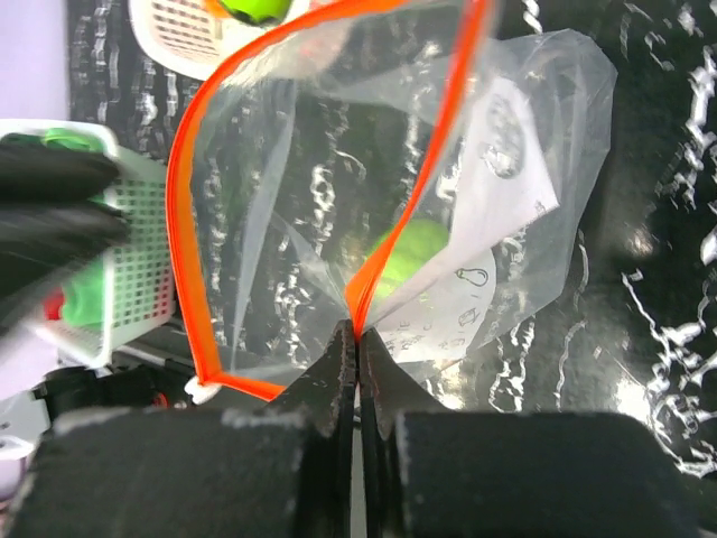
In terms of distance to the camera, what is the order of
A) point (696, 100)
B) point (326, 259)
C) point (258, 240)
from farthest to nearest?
point (258, 240) → point (326, 259) → point (696, 100)

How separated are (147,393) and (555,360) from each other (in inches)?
20.02

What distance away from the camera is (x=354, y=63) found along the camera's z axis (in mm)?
357

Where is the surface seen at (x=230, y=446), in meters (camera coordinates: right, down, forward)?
(-0.010, 0.013, 0.032)

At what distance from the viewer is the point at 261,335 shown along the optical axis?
461 millimetres

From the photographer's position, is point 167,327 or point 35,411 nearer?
point 35,411

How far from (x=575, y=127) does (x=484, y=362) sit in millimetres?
181

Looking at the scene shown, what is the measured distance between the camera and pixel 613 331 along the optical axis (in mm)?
289

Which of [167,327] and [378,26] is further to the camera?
[167,327]

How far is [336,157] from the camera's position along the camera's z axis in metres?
0.39

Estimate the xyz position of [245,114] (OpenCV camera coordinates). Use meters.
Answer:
(-0.112, -0.152, 0.417)

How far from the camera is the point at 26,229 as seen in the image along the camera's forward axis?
0.11 metres

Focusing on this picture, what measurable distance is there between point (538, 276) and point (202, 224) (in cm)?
35.7

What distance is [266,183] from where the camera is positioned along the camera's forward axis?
1.414ft

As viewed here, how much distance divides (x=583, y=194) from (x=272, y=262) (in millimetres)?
286

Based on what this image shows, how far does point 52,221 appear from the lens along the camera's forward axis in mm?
113

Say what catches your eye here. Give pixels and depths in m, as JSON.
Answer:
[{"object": "zip strip", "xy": [356, 334], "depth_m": 0.129}]

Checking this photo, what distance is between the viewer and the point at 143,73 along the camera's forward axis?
57.3cm
